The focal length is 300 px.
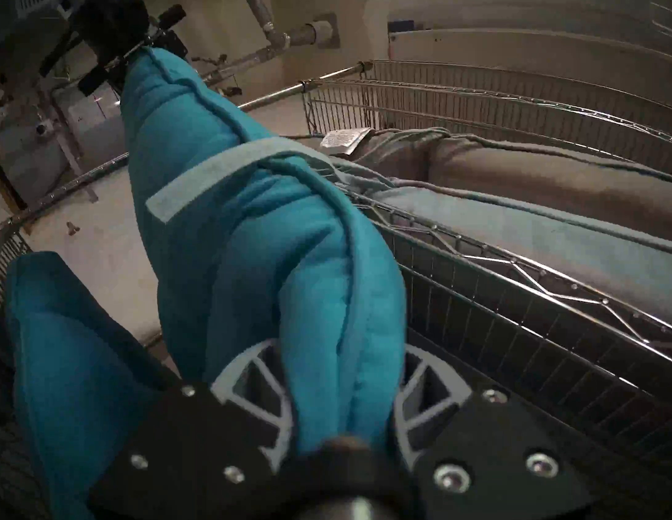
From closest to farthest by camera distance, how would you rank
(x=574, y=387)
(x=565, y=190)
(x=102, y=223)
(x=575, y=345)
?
(x=575, y=345) → (x=574, y=387) → (x=565, y=190) → (x=102, y=223)

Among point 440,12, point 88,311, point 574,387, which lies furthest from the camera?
point 440,12

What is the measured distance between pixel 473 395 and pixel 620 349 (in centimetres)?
16.5

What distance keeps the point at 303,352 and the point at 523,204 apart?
0.839ft

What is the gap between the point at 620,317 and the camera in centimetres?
14.4

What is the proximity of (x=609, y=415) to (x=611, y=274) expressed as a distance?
0.410ft

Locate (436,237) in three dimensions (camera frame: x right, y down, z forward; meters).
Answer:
(0.074, -0.017, 0.216)

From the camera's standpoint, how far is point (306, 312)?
0.090 meters

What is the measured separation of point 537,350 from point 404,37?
0.851 metres

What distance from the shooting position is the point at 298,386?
80 mm

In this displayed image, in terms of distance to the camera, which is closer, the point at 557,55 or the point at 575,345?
the point at 575,345

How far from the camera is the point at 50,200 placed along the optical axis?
1.482 ft

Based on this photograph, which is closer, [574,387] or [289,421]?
[289,421]

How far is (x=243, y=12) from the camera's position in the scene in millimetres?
2380

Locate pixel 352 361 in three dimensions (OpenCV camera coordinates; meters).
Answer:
(0.004, 0.028, 0.083)

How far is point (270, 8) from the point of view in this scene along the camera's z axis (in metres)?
2.501

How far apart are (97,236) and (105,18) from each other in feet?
5.117

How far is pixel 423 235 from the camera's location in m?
0.225

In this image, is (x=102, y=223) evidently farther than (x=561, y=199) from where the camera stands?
Yes

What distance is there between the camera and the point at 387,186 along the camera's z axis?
1.007 ft

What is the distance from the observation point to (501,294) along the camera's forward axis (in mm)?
205

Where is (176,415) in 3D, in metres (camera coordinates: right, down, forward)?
(-0.038, 0.037, 0.067)

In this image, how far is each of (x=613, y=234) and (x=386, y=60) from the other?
2.693 feet
